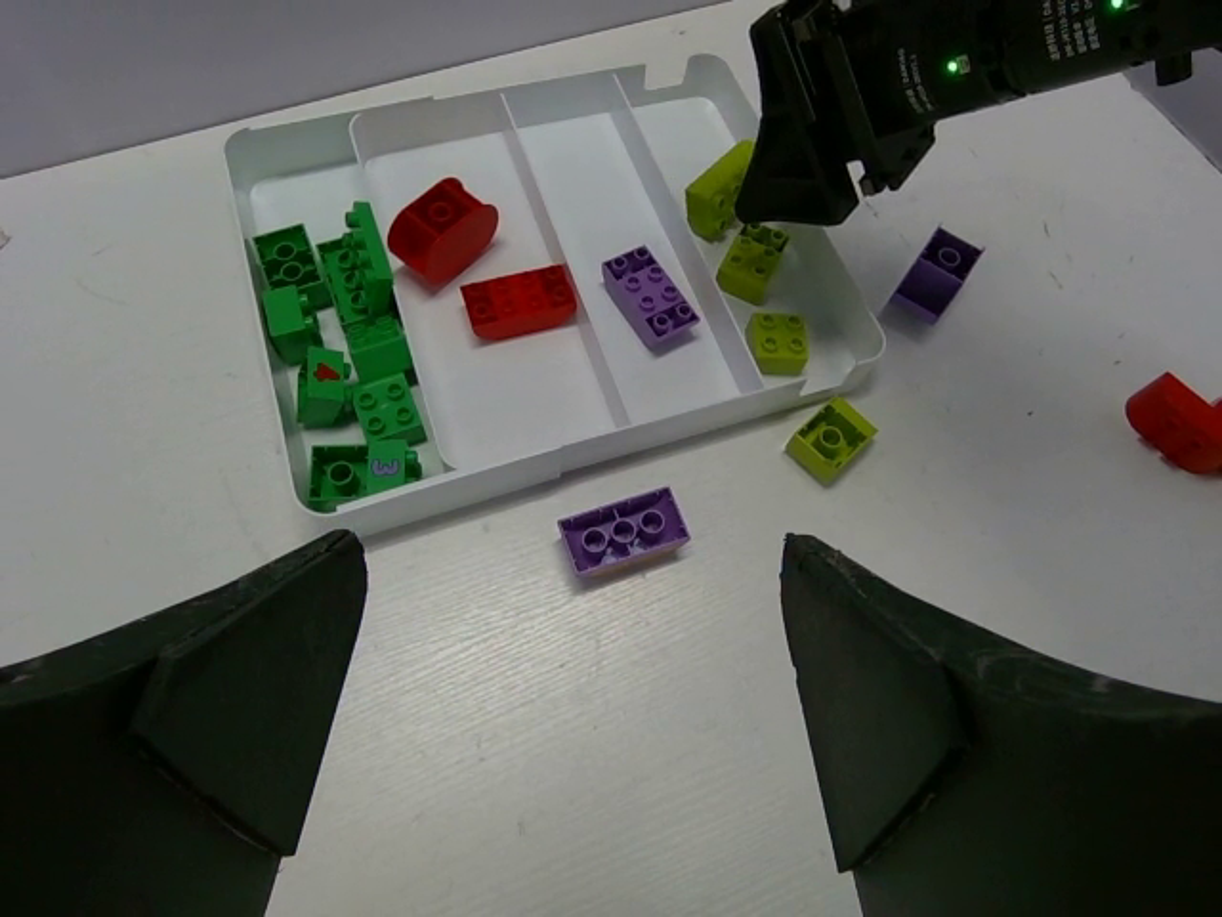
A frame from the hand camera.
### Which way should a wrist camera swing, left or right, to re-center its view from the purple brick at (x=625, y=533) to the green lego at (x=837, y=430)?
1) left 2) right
2

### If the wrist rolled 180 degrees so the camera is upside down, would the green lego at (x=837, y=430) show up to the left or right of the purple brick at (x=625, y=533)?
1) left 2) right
1

